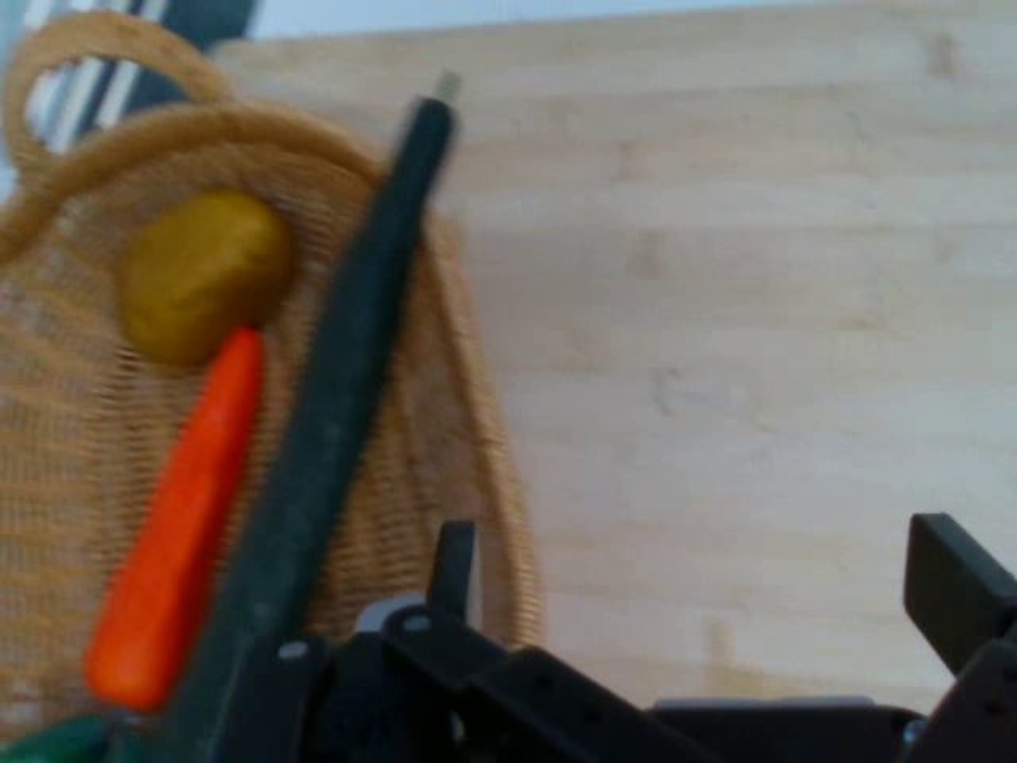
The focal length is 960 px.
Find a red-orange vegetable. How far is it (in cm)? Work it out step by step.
Pixel: (175, 523)
Edge pixels: (118, 705), (260, 336)
Size in pixels = sqrt((260 - 118)^2 + (705 - 336)^2) = 395 px
Real size: about 17.2 cm
Depth = focal length * real size / size in pixels = 960 * 17.2 / 395 = 41.8 cm
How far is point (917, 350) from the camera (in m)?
0.408
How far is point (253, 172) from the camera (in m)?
0.462
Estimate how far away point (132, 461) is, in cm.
46.8
